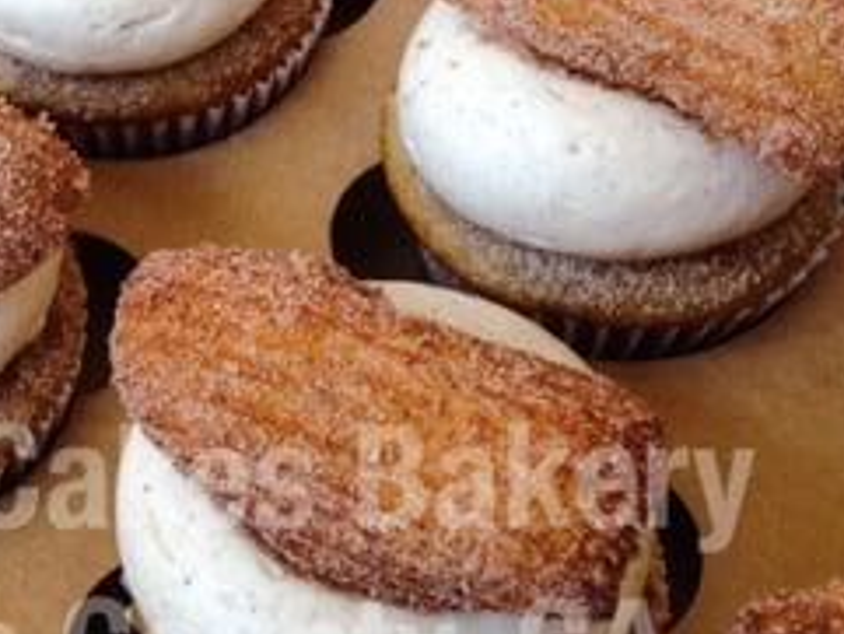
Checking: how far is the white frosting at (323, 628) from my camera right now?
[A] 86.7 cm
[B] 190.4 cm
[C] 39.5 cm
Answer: C
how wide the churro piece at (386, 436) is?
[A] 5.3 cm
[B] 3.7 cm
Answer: B
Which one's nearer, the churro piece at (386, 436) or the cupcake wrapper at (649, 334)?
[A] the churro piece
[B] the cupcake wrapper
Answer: A
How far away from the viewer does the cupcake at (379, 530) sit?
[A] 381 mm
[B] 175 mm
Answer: A
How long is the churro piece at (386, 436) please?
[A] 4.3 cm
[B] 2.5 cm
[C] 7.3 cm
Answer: C
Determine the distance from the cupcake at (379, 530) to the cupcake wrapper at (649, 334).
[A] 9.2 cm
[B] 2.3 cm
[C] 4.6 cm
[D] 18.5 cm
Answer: A
